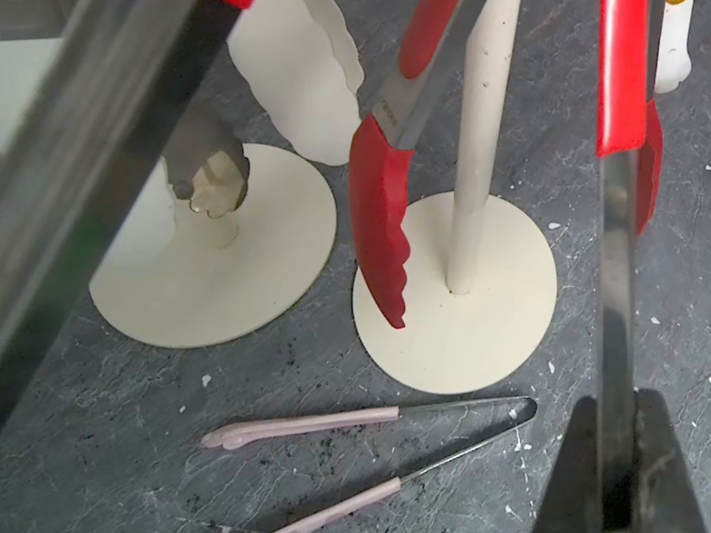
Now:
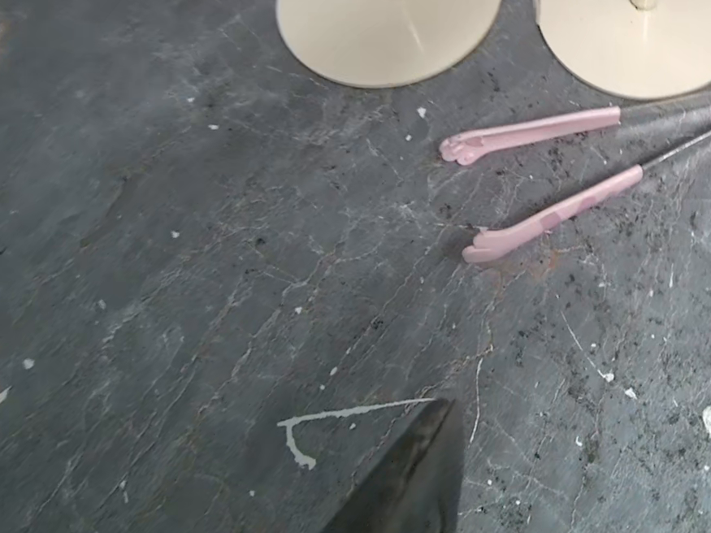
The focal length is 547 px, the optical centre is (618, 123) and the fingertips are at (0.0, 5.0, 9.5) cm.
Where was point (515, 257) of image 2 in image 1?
out of view
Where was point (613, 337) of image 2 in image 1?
out of view
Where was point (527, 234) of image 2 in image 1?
out of view
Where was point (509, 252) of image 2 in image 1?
out of view
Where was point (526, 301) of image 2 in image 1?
out of view
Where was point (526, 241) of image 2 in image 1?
out of view
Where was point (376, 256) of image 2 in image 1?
out of view
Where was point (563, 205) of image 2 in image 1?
[307, 522]
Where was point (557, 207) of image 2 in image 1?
[300, 524]
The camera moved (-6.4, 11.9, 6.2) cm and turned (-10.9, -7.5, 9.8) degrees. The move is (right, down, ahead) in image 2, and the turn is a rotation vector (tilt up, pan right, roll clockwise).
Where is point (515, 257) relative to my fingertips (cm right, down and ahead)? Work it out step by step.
Match in image 1: out of view, so can't triangulate
Depth: about 28.2 cm
Right of the camera: about -5.3 cm
Down from the camera: about 6.5 cm
Offset = (right, down, depth) - fingertips = (-5.3, 6.5, 28.2) - (0.0, 5.0, 9.5) = (-5.3, 1.5, 18.7) cm
Between the fingers? no
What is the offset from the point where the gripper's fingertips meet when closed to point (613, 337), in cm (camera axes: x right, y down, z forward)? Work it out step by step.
Match in image 1: out of view, so can't triangulate
Depth: about 26.7 cm
Right of the camera: about -0.2 cm
Down from the camera: about 9.8 cm
Offset = (right, down, depth) - fingertips = (-0.2, 9.8, 26.7) - (0.0, 5.0, 9.5) = (-0.2, 4.8, 17.2) cm
Between the fingers? no
